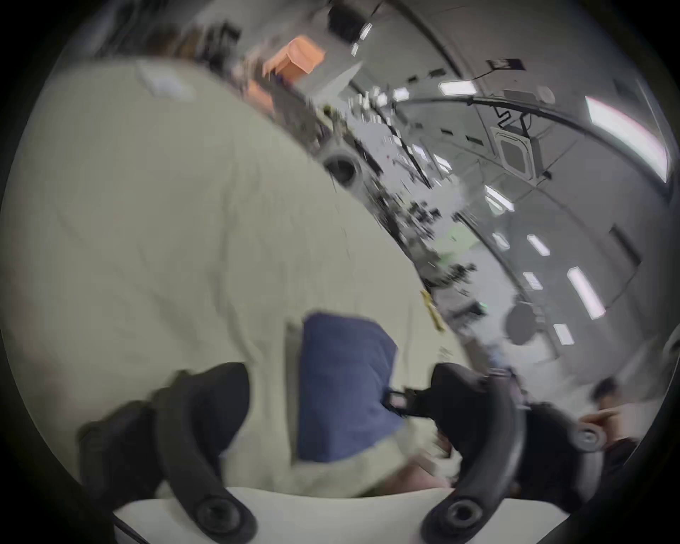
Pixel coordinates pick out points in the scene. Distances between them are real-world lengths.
spatial distance the spot at 478,143 to the spot at 396,281: 908.7 centimetres
measured depth of the spot at 478,143: 578.9 centimetres
the spot at 225,143 range from camera: 30.8 centimetres
dist the spot at 348,229 to the spot at 224,128: 45.8 centimetres
